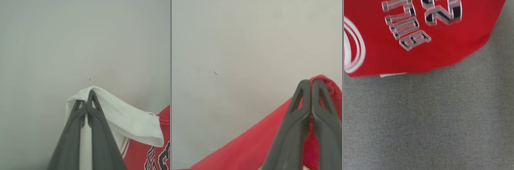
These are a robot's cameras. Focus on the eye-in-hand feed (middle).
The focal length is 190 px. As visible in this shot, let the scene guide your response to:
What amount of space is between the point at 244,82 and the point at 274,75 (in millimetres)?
63

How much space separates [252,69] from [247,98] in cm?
6.7

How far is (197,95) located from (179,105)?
0.10m

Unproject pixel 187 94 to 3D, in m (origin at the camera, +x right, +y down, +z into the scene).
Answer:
(-0.139, 0.018, 0.454)

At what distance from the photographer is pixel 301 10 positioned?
1.039 feet

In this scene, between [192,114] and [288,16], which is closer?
[288,16]

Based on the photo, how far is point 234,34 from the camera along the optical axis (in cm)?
34.2

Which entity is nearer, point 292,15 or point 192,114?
point 292,15

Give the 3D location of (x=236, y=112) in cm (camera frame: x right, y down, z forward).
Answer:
(-3.6, 5.2, 39.9)

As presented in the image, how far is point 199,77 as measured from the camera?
0.39m

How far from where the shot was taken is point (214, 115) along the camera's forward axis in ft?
1.46

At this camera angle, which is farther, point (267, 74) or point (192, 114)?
point (192, 114)

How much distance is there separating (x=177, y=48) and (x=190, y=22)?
2.32 inches

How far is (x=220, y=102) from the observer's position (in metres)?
0.41

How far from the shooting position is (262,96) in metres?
0.34

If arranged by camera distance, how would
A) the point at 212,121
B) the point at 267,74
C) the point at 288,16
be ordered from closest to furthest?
1. the point at 267,74
2. the point at 288,16
3. the point at 212,121

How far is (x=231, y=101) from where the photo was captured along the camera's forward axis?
38.8cm

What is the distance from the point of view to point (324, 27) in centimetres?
30.6

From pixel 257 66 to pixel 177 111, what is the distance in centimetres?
31.0

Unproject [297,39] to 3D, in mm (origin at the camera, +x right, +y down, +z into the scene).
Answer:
(67, -76, 308)

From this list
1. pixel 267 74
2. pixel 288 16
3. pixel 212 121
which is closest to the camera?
pixel 267 74

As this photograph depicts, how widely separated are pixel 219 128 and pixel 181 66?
0.518 ft

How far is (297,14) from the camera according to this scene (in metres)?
0.32
